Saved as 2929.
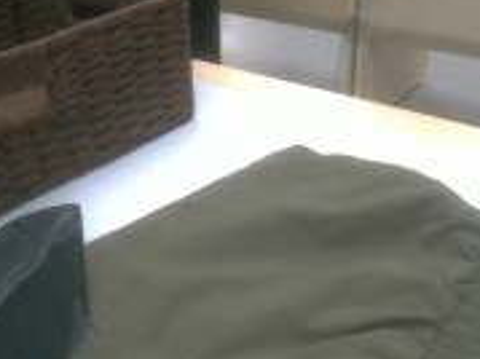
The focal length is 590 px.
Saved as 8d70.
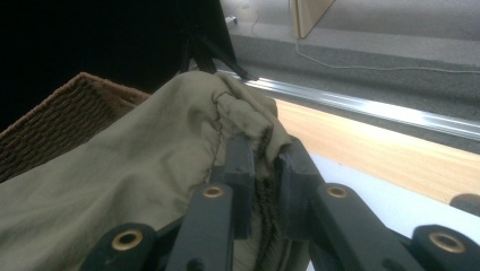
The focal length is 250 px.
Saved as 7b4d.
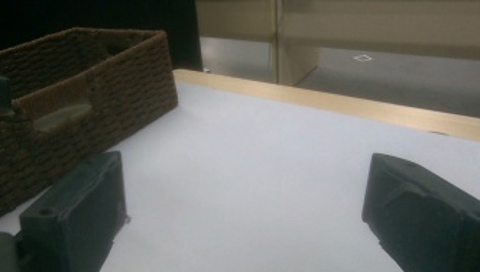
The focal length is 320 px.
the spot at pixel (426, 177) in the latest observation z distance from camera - 0.07 m.
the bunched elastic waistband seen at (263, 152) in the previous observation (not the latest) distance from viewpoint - 0.10 m.
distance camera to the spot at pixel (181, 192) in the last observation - 0.35 m.
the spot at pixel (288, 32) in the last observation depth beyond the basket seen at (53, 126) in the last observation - 1.46 m.
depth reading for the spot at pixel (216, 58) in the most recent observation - 2.76 m.
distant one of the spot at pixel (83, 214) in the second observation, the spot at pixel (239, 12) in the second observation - The spot at pixel (239, 12) in the second observation.
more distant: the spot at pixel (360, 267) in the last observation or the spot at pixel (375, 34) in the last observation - The spot at pixel (375, 34) in the last observation.
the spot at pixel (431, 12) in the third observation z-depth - 1.44 m.
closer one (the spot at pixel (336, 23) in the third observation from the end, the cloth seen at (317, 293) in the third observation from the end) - The cloth seen at (317, 293) in the third observation from the end.
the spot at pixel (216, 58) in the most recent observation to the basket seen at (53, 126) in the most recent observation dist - 2.47 m.
